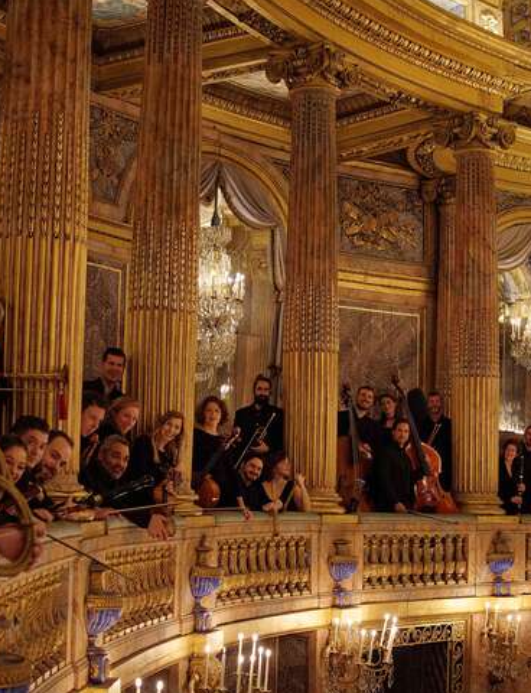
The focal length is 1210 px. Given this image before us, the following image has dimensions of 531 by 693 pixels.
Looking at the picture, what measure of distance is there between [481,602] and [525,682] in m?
1.39

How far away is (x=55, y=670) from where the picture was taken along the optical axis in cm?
643

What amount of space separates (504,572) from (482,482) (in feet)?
4.26

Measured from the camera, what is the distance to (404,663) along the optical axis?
1571 centimetres

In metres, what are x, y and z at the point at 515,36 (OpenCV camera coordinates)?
(4.05, -5.01, 19.65)

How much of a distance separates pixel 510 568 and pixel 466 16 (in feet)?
26.9

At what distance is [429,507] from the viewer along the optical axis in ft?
48.5

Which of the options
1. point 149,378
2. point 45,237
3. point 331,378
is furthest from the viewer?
point 331,378

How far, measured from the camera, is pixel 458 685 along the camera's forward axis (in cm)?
1493

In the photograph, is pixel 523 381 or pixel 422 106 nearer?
pixel 422 106

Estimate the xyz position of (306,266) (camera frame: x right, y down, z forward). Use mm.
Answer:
(471, -917, 13885)

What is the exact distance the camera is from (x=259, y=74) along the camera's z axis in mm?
17026

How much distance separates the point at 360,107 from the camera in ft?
58.4

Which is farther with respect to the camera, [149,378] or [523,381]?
[523,381]

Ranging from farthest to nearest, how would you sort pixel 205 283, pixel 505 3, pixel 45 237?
pixel 505 3
pixel 205 283
pixel 45 237

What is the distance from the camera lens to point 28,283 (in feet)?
27.5

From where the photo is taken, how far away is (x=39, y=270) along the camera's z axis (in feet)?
27.5

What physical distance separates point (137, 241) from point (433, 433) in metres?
6.53

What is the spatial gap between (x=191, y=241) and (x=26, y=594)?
5658 mm

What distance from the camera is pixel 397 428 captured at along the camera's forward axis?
13253mm

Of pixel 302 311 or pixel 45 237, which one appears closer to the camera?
pixel 45 237

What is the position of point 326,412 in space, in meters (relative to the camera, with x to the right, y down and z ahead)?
(0.69, 0.74, 13.61)

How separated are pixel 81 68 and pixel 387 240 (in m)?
12.1
